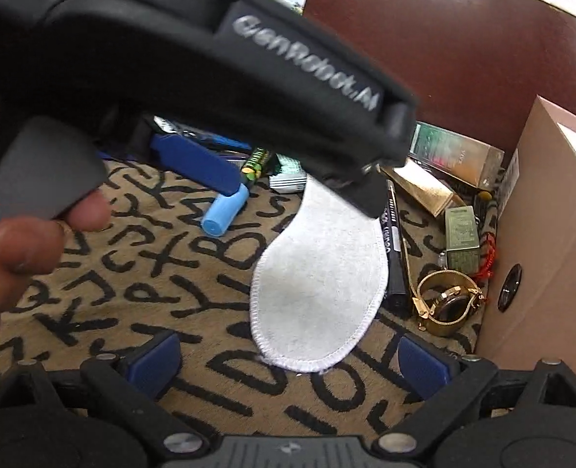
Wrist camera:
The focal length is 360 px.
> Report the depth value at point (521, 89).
From where the picture was taken, point (521, 89) is about 31.1 centimetres away.
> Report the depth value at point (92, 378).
From where the picture was taken, point (92, 378) is about 7.3 centimetres away.
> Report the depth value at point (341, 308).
From where the picture was taken, point (341, 308) is about 18.5 centimetres away.
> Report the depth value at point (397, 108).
From where the picture was taken, point (397, 108) is about 7.9 centimetres away.
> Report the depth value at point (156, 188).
From where the picture was taken, point (156, 188) is about 26.6 centimetres away.
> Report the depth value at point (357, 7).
From where the picture was taken, point (357, 7) is about 38.7 centimetres away.
